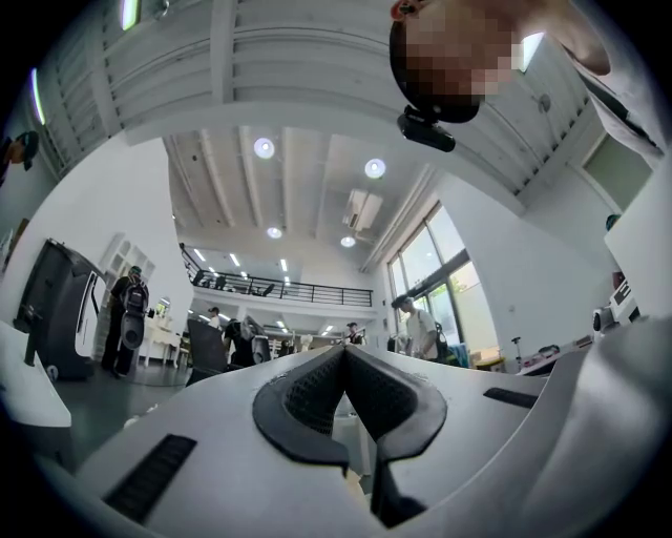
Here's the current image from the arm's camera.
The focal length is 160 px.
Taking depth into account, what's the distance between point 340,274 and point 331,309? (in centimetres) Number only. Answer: 162
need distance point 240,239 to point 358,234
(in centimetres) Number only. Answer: 506
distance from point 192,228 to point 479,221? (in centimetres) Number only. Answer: 1007
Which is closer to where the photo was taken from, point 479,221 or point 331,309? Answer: point 479,221
